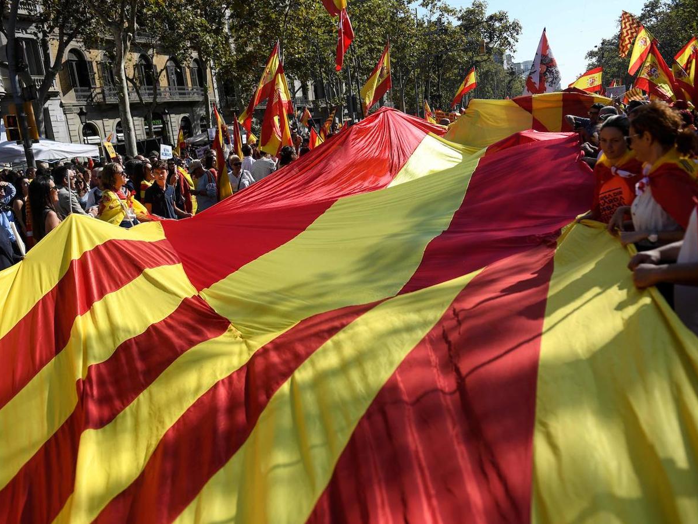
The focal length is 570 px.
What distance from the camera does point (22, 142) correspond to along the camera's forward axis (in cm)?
1342

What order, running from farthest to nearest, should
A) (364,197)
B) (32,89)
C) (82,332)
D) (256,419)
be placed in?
1. (32,89)
2. (364,197)
3. (82,332)
4. (256,419)

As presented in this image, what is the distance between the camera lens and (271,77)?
10470mm

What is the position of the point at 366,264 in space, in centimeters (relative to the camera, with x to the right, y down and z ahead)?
(11, 2, 370)

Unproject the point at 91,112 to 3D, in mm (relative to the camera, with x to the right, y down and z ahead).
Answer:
(-15748, -9128, 34841)

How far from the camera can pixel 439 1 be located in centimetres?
4122

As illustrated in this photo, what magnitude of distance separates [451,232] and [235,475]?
7.87 feet

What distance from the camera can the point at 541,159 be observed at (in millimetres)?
4939

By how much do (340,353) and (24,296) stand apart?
6.73ft

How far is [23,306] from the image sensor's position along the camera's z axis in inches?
130

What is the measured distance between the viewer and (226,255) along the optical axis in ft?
13.3

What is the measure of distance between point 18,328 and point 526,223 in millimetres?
3264

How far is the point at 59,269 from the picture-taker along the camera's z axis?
3.47 m

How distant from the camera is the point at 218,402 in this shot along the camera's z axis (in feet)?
8.63

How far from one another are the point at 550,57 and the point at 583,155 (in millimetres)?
10376

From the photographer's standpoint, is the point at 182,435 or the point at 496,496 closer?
the point at 496,496

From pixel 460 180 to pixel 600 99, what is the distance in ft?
14.4

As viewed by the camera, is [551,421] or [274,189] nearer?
[551,421]

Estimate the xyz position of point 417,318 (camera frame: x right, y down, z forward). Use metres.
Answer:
(0.32, 0.26, 2.66)

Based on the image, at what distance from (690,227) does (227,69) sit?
27190mm

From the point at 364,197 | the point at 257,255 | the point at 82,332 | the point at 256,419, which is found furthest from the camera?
the point at 364,197

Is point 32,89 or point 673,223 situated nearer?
point 673,223

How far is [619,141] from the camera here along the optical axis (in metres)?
3.43
